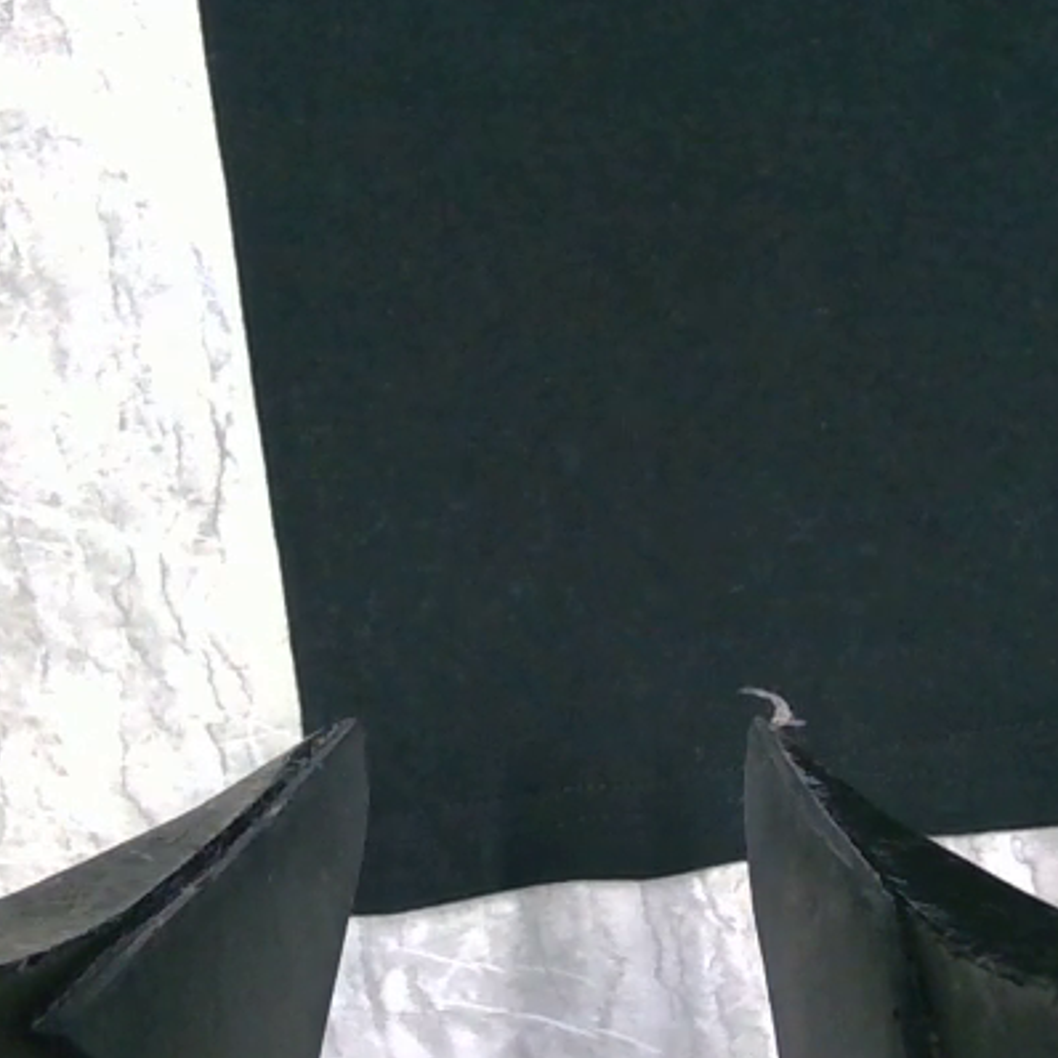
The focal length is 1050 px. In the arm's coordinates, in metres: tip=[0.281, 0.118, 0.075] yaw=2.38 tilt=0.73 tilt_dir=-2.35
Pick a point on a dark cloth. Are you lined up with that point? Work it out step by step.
Dark cloth: pixel (918, 362)
Where the gripper would land if it went straight down: (560, 664)
Error right in the picture ~ 0.071 m
Error up in the picture ~ 0.060 m
Picture right, in the arm's axes = (cos(yaw), sin(yaw)) = (cos(2.38), sin(2.38)) = (-0.724, 0.690)
Picture up, in the arm's axes = (-sin(yaw), cos(yaw)) = (-0.690, -0.724)
Move = error right * picture right + error up * picture up = 0.071 * (-0.724, 0.690) + 0.060 * (-0.690, -0.724) = (-0.093, 0.006) m
Target = tip + move = (0.281, 0.118) + (-0.093, 0.006) = (0.188, 0.124) m
Distance to move = sqrt((-0.093)**2 + 0.006**2) = 0.093 m
Lined up (within 0.02 m)? 0.093 >= 0.02, so no
